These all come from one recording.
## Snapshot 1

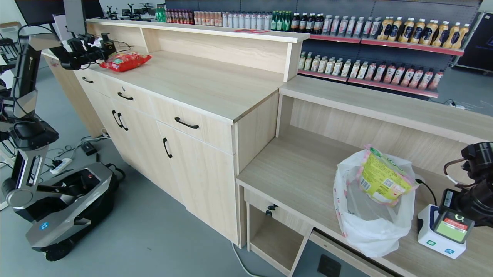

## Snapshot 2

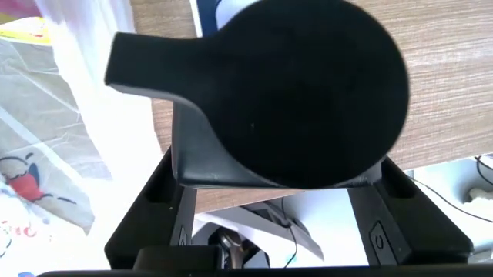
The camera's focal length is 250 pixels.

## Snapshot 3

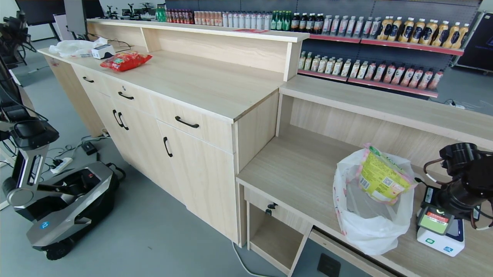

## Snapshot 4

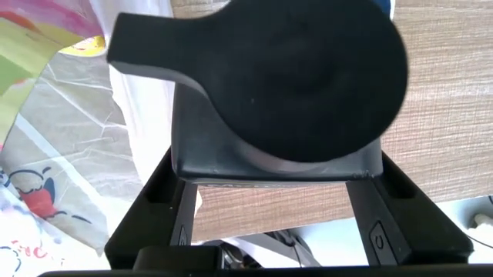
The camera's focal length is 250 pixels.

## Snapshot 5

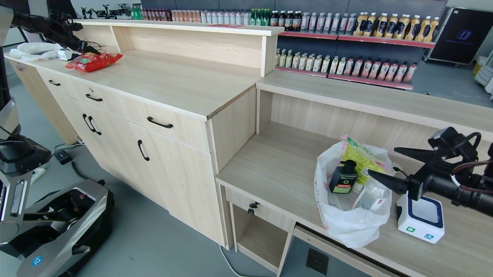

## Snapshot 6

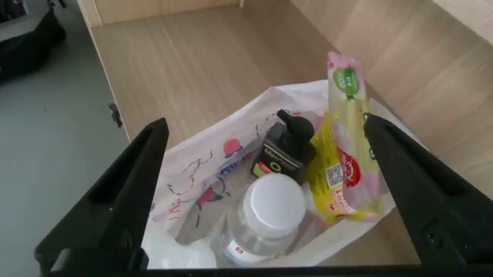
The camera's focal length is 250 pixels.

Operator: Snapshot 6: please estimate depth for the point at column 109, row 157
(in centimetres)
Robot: The point at column 109, row 157 sits about 94.0 centimetres away.
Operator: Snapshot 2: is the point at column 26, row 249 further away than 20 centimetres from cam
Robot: yes
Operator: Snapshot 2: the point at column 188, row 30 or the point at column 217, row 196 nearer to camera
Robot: Pretty sure it's the point at column 188, row 30.
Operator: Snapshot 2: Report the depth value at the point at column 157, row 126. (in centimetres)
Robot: Roughly 23.7 centimetres from the viewpoint.
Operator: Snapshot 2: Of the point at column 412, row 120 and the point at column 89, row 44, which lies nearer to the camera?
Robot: That's the point at column 89, row 44.
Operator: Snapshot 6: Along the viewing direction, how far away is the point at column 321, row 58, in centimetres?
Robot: It's 47.6 centimetres away.
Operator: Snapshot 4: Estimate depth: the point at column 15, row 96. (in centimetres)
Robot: Estimated at 19.5 centimetres.
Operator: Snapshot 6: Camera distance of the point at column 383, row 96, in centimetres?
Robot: It's roughly 36.1 centimetres from the lens.
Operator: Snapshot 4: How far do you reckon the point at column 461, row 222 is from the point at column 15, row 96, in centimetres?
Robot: 138.1 centimetres
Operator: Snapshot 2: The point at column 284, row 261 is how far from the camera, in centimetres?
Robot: 81.0 centimetres.
